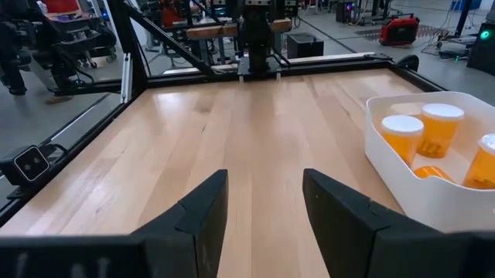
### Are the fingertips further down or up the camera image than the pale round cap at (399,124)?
down

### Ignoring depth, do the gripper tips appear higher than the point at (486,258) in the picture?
yes

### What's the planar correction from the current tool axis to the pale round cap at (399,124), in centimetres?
right: 17.8cm, then down: 3.7cm

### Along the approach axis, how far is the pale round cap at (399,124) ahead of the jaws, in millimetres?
approx. 199mm

